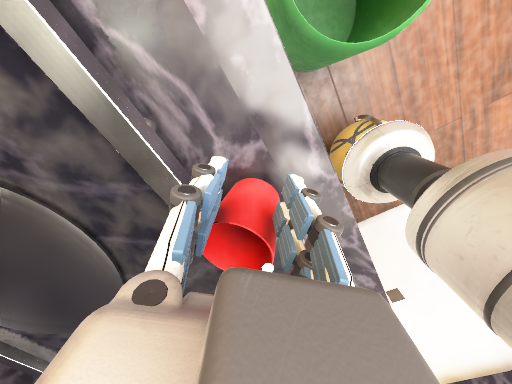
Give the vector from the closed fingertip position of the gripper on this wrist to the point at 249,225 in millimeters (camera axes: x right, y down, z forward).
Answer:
(-2, 19, 1)

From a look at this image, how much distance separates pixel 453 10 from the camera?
84.3 cm

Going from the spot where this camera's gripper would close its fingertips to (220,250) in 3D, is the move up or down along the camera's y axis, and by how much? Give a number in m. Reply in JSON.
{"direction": "down", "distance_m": 0.054}

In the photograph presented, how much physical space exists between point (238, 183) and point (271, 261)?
0.299ft

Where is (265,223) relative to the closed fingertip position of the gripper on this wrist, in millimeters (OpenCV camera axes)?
(11, 19, 15)

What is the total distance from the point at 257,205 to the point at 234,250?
2.62 inches

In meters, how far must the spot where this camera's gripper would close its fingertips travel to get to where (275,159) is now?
0.09

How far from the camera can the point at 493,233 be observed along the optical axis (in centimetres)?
32.4

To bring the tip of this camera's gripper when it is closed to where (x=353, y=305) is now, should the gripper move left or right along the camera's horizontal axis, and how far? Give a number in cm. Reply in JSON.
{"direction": "right", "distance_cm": 1.9}

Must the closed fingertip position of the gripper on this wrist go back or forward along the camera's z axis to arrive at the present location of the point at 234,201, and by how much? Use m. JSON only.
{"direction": "forward", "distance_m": 0.026}

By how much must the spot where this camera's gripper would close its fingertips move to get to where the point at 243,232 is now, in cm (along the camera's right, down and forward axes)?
(-1.2, 4.1, 7.9)

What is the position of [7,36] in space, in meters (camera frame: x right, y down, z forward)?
(-0.192, -0.120, 0.147)

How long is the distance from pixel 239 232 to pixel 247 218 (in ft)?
0.25

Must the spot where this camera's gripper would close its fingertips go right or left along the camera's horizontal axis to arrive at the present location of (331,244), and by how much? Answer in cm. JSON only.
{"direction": "right", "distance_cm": 3.8}

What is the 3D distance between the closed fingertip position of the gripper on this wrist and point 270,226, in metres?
0.03

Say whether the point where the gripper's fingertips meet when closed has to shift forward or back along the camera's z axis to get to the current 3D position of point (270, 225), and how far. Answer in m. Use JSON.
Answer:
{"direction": "forward", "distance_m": 0.020}

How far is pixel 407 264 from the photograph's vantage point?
996 mm

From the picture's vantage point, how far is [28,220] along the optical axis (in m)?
0.21

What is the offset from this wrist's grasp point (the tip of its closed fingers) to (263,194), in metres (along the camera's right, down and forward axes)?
(0.011, -0.005, 0.043)

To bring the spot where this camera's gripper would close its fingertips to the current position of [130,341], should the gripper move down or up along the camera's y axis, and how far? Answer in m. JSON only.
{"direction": "down", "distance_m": 0.021}
